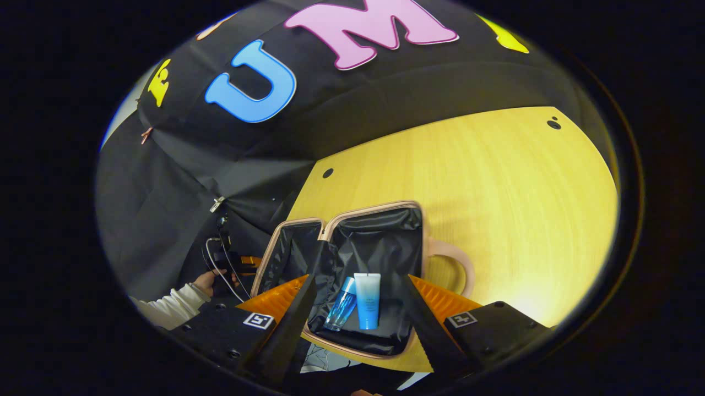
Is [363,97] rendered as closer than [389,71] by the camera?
No

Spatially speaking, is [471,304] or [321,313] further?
[321,313]

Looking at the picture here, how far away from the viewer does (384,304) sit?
27.4 centimetres

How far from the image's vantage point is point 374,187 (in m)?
0.50

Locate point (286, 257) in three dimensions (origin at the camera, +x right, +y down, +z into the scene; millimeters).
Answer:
(-186, 174, 445)

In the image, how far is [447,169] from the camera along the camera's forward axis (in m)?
0.39

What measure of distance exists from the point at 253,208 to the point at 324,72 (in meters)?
0.67

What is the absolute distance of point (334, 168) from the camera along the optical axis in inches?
27.39

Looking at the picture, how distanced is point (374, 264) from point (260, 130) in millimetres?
629

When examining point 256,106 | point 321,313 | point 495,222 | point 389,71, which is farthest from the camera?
point 256,106

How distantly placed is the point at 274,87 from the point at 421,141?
501 millimetres

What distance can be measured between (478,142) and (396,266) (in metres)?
0.43

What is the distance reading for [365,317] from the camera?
0.24 meters

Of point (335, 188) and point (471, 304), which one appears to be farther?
point (335, 188)

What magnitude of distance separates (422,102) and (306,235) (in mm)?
559

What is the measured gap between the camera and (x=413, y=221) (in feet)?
1.07

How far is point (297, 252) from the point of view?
0.45 meters

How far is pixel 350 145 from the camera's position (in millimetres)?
651

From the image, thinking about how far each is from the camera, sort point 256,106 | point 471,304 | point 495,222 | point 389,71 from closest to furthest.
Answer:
point 471,304, point 495,222, point 389,71, point 256,106

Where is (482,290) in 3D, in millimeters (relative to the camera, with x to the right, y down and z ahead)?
(218, 167, 202)

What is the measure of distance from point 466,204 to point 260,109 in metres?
0.67

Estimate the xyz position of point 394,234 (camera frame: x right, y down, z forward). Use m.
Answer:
(0.088, 0.076, 0.360)

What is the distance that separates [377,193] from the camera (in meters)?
0.48
